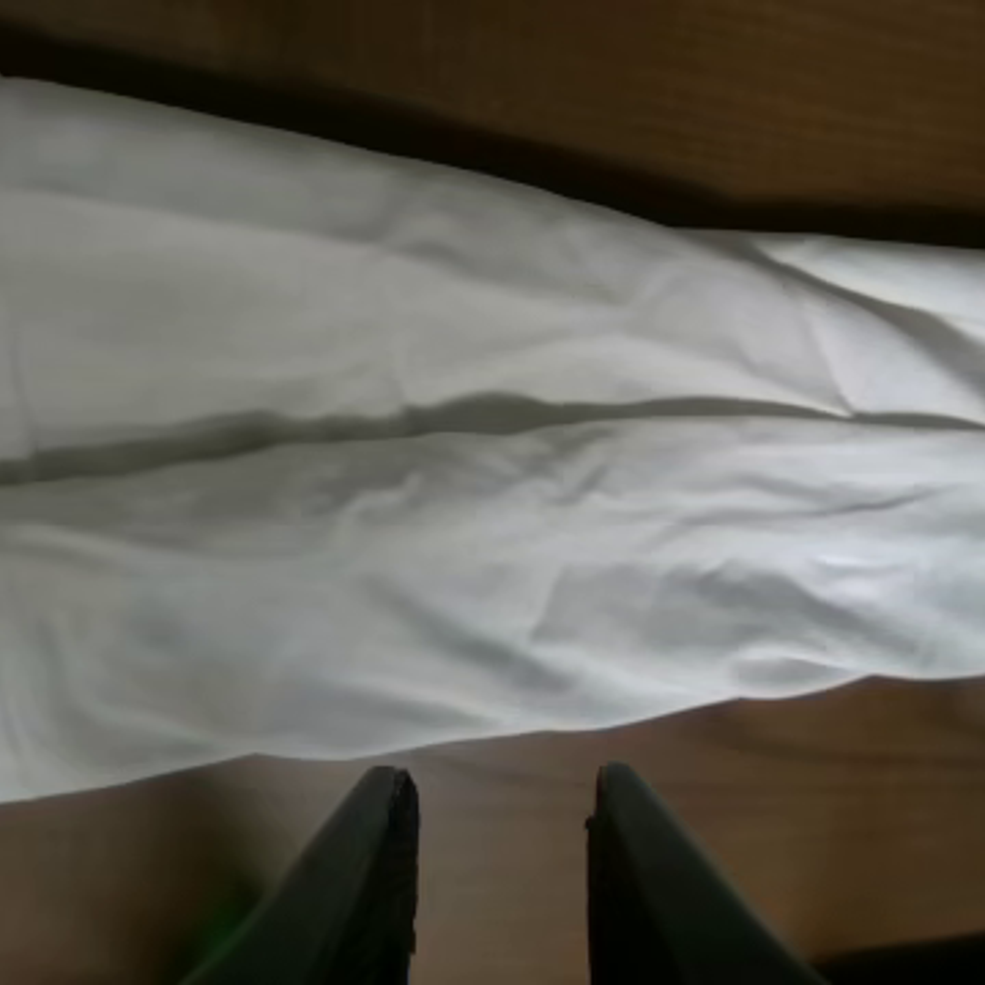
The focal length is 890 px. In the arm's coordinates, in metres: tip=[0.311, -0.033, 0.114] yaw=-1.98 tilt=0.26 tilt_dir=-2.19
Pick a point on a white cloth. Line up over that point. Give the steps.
White cloth: pixel (685, 469)
Going straight down, the gripper lands at: (349, 404)
Gap right in the image ≈ 0.077 m
Gap up in the image ≈ -0.021 m
Image right, in the arm's axes = (cos(yaw), sin(yaw)) = (cos(-1.98), sin(-1.98)) = (-0.398, -0.917)
Image up, in the arm's axes = (-sin(yaw), cos(yaw)) = (0.917, -0.398)
Move = gap right × image right + gap up × image up = 0.077 × (-0.398, -0.917) + (-0.021) × (0.917, -0.398) = (-0.050, -0.062) m
Goal = tip + move = (0.311, -0.033) + (-0.050, -0.062) = (0.261, -0.095) m
Length of the move = √((-0.050)² + (-0.062)²) = 0.080 m
Lined up to begin with (within 0.02 m)? 0.080 ≥ 0.02, so no
